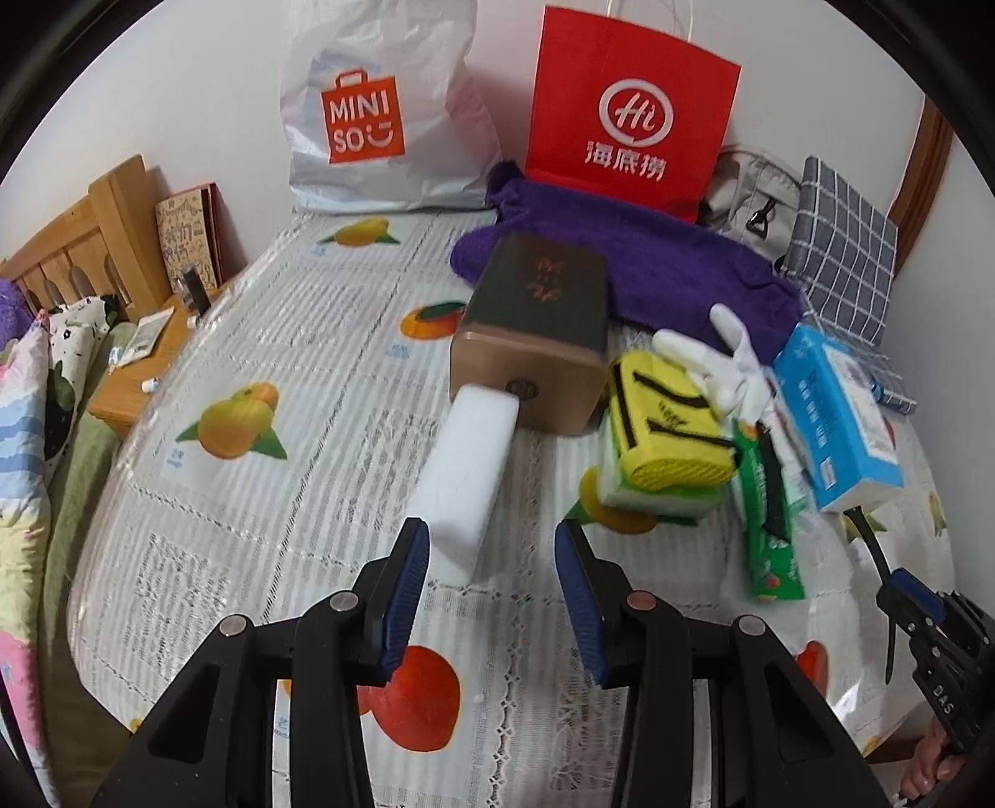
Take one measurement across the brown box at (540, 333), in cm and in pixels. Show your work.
Real size ~ 7.4 cm
Edges: (464, 315), (606, 350)
Size in pixels = sqrt((606 - 464)**2 + (350 - 315)**2) = 146 px
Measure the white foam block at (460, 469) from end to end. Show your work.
Real size ~ 9.1 cm
Edges: (429, 575), (485, 388)
Size in pixels = sqrt((485 - 429)**2 + (575 - 388)**2) = 195 px
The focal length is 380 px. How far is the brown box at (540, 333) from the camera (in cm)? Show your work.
Distance from the camera = focal length * real size / size in pixels = 380 * 7.4 / 146 = 19.3 cm
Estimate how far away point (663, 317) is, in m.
0.274
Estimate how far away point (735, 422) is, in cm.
22.6
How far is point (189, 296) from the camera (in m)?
0.461
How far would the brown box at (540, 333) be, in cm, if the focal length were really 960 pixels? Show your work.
Distance from the camera = focal length * real size / size in pixels = 960 * 7.4 / 146 = 48.7 cm
